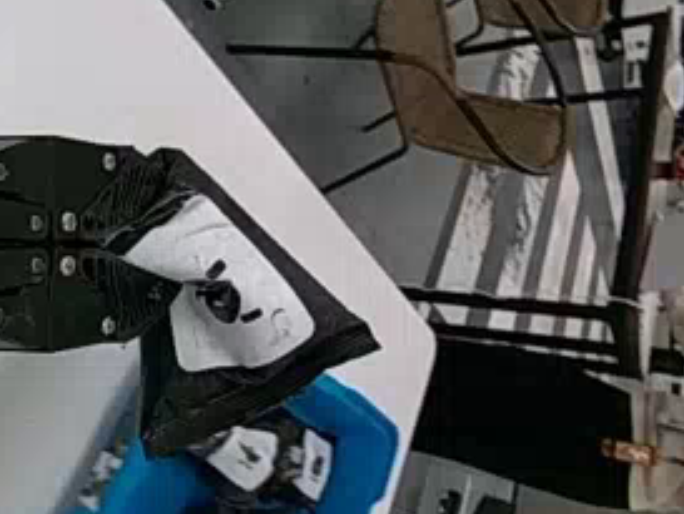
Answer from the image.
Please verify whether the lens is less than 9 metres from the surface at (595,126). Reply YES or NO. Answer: YES
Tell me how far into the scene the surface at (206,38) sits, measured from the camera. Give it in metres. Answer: 1.396 metres
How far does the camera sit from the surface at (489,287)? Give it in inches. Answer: 122.6 inches
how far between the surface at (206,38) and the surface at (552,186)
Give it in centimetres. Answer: 344.5 centimetres
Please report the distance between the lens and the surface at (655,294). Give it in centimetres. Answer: 146.7 centimetres
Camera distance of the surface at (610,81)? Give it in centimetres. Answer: 555.4 centimetres
